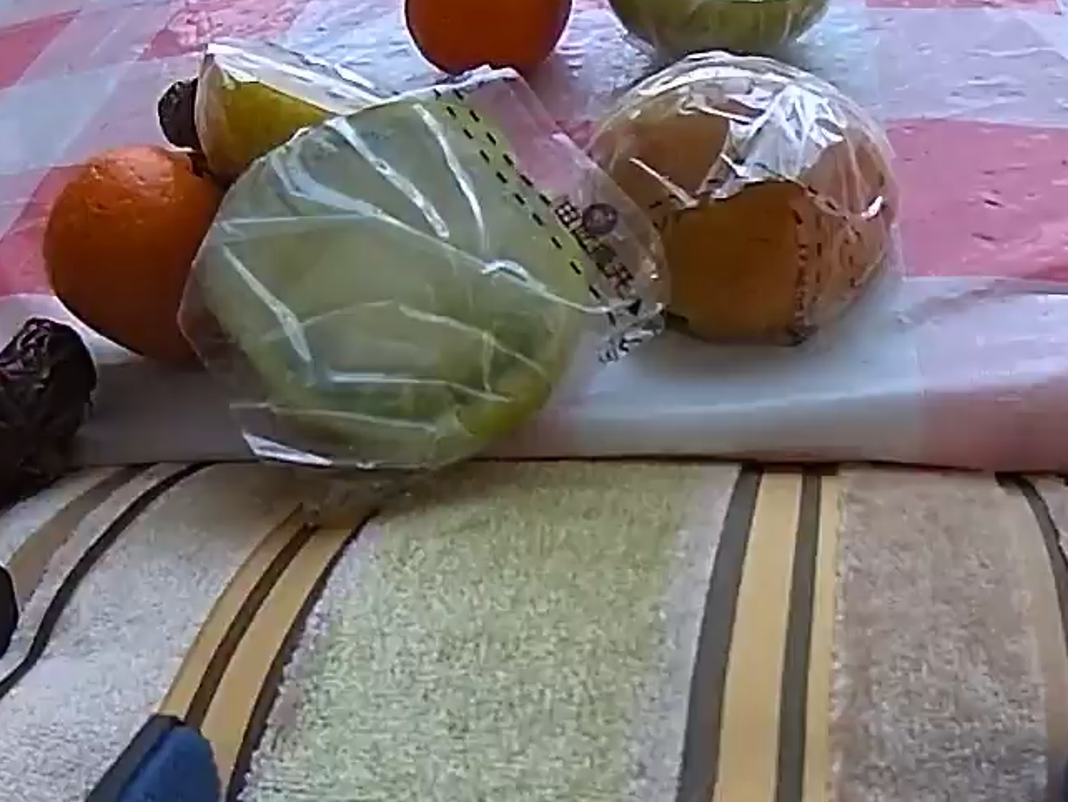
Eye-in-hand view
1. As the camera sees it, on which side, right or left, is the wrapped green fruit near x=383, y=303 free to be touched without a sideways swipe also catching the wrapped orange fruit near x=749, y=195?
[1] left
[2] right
[1]
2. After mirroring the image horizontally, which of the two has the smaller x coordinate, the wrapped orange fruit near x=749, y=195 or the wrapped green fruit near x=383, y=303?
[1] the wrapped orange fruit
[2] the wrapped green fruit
[1]
